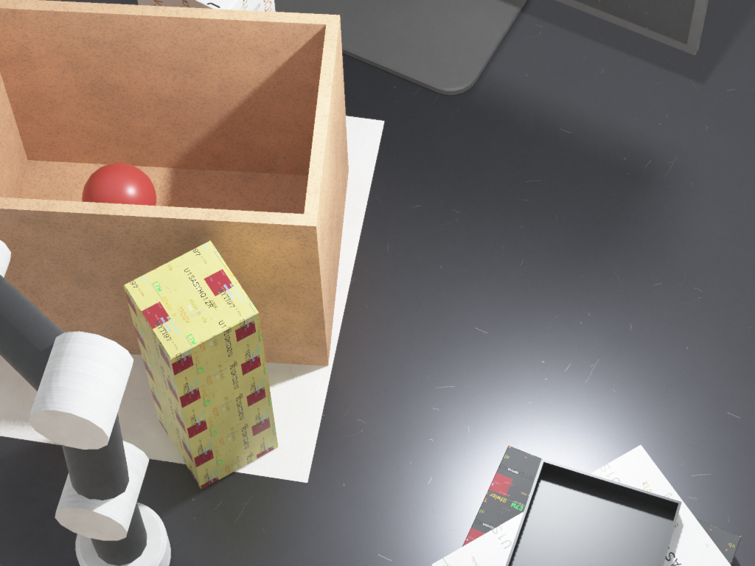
**What's the camera's distance to the box at (204, 362)?
A: 5 feet
B: 10 feet
C: 1 foot
D: 2 feet**
A: 5 feet

**How far do you reckon the box at (204, 362) is from the surface at (268, 99)?**
1 foot

**Give me the range from the camera to the surface at (494, 281).
A: 5 feet
B: 12 feet
C: 25 feet
D: 2 feet**
A: 5 feet

